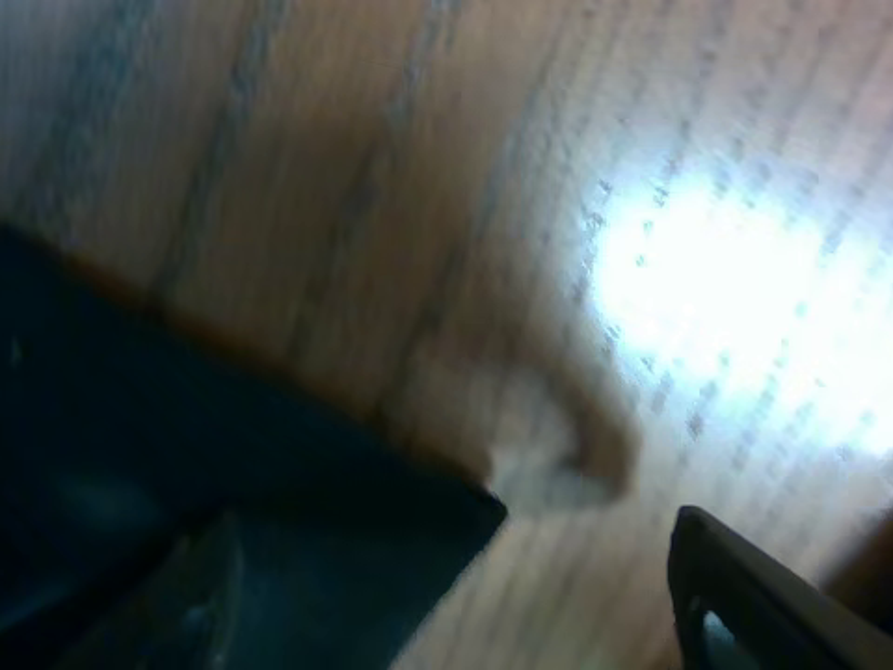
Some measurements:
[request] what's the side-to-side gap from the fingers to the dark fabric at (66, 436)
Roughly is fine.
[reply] From here, 0.05 m to the left.
